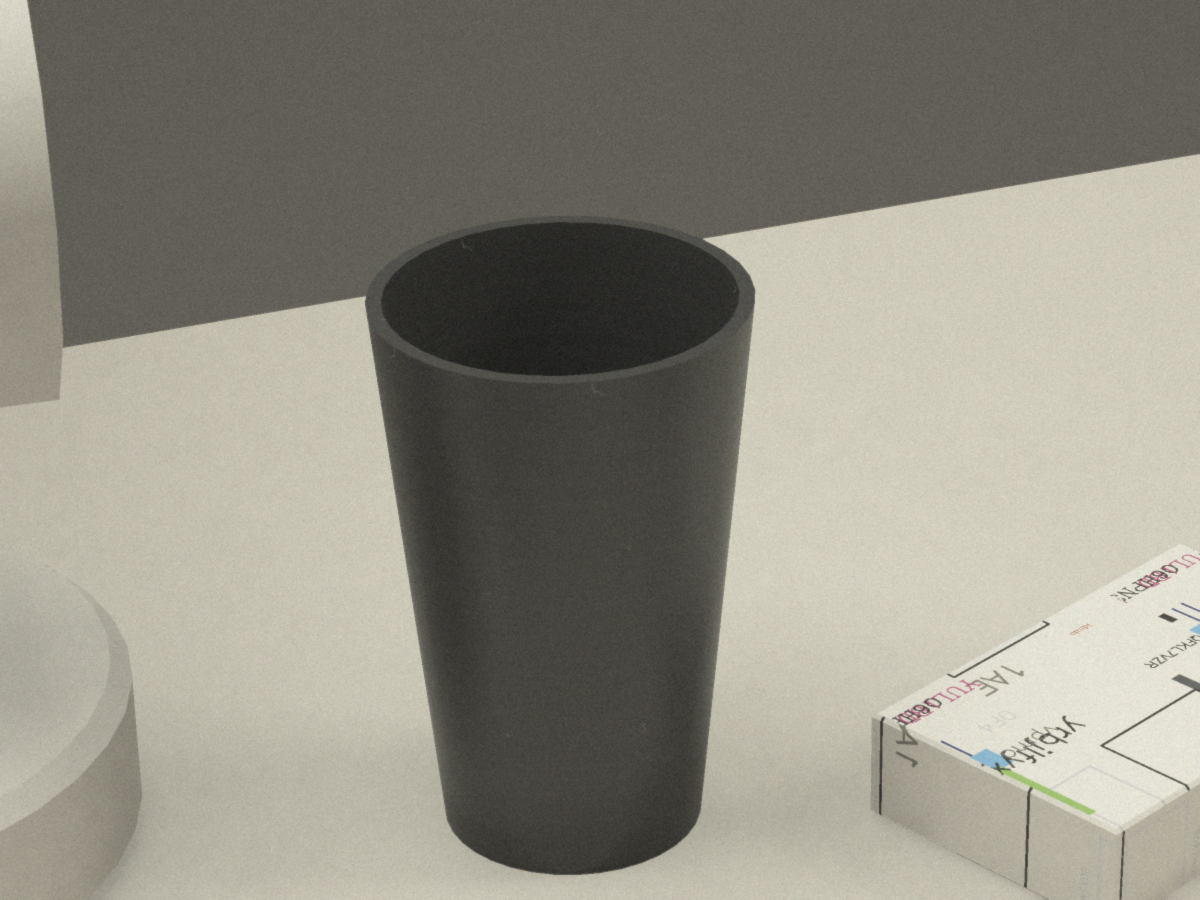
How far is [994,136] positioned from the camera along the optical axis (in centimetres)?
343.2

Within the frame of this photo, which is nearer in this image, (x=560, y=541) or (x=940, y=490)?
(x=560, y=541)

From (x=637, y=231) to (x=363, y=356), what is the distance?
0.713 ft

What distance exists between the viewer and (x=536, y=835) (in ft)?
2.593

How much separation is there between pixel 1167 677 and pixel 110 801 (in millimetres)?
209

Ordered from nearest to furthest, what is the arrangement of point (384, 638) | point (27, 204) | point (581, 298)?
1. point (27, 204)
2. point (581, 298)
3. point (384, 638)

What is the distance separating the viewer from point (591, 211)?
3.312 meters

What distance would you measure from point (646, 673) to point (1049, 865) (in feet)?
0.280

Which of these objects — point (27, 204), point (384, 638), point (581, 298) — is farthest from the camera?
point (384, 638)

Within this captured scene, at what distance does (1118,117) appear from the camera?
11.363 ft

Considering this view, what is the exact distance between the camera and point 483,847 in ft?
2.623

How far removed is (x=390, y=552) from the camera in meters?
0.911

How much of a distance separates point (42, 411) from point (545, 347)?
21.1cm

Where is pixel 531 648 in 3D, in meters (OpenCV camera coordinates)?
(-0.013, 0.037, 0.766)

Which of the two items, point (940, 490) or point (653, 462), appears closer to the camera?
point (653, 462)

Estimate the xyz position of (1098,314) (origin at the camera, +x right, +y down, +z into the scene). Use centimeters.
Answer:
(12.3, -3.3, 101.2)

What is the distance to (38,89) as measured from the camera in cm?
70.4

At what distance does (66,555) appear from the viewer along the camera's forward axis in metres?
0.912

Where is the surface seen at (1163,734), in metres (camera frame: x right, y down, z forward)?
(0.109, 0.055, 0.793)

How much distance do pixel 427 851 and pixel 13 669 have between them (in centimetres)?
8.8

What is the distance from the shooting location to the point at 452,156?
341.7cm

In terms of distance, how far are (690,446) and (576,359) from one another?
60 mm
